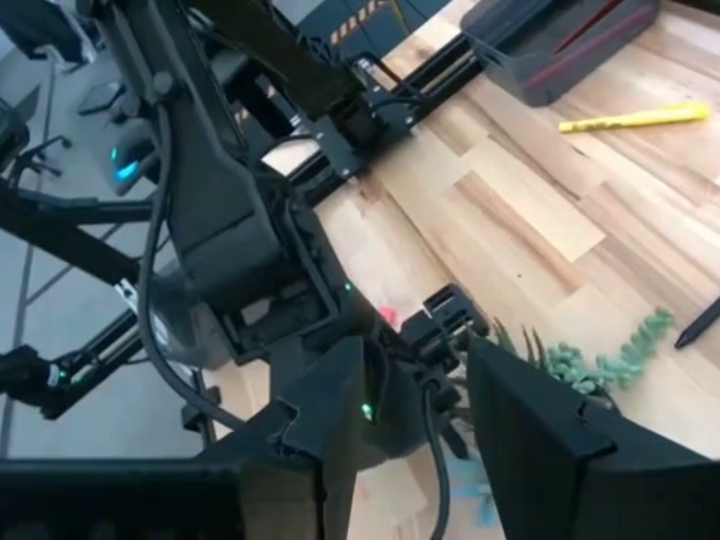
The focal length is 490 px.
<question>closer to camera: the point at 648,408 or the point at 35,155?</question>
<answer>the point at 648,408</answer>
<question>closer to camera: the point at 18,74 or the point at 375,75?</question>
<answer>the point at 375,75</answer>
<question>closer to camera: the point at 99,510 or the point at 468,483?</question>
<answer>the point at 99,510</answer>
<question>What's the z-distance of the point at 516,233 from the camera, in inches?</question>
<answer>about 19.8 in</answer>
<question>What's the length of the vector from the point at 516,233 to the point at 18,74, in inches?</question>
<answer>about 218.2 in</answer>
